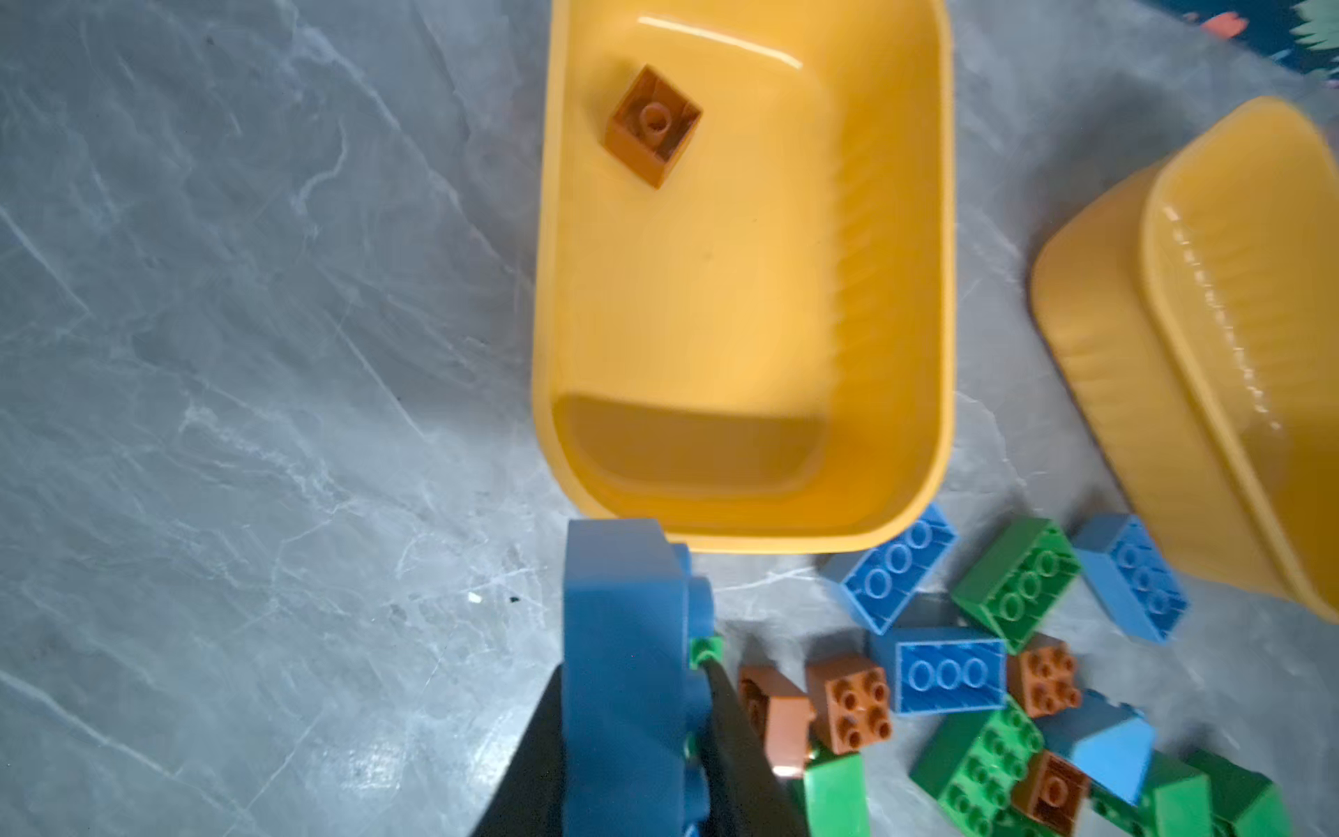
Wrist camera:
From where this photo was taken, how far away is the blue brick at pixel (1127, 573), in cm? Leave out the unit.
26.5
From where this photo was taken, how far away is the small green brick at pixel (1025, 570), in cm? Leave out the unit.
24.7
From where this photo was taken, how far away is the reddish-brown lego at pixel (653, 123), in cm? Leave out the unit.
21.2
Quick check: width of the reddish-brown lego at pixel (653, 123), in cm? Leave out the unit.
3.4
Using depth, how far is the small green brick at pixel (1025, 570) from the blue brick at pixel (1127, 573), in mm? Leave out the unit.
75
